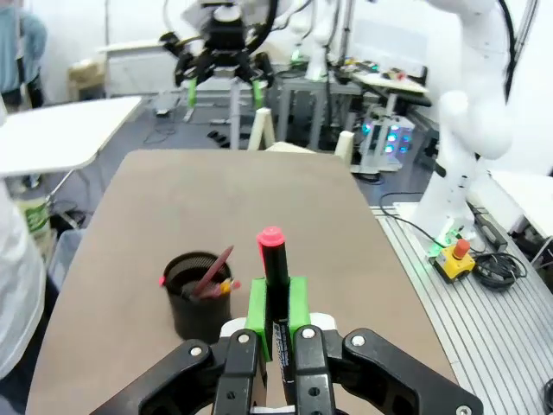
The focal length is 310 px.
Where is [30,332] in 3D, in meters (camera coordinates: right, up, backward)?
(-0.473, -0.228, -0.433)

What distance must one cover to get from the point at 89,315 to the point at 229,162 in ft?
1.663

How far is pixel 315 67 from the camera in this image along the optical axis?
7.108 feet

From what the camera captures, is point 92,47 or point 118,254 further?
point 92,47

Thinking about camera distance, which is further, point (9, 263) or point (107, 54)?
point (107, 54)

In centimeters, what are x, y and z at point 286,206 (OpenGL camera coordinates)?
(1.8, 1.5, -66.4)

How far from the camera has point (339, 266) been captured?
21.10 inches

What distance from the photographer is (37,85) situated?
2.286 metres

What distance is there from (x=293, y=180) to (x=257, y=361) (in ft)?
2.148

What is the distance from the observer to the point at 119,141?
2922 millimetres

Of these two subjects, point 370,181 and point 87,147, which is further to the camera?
point 370,181

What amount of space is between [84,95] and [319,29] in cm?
292.9

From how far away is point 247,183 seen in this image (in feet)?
2.357

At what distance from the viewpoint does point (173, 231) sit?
566 mm

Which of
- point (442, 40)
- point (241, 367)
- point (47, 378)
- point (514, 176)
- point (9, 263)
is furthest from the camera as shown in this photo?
point (442, 40)

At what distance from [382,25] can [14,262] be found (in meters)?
2.726

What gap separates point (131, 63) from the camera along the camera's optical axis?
3.272 meters

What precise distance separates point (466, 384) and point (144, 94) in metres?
4.149

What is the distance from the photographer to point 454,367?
0.509 m

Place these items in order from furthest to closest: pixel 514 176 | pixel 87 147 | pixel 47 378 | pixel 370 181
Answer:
1. pixel 370 181
2. pixel 514 176
3. pixel 87 147
4. pixel 47 378

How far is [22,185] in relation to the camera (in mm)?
2237

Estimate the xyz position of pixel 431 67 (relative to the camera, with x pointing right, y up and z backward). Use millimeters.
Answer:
(1930, 1833, -3311)

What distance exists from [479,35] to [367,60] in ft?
7.260
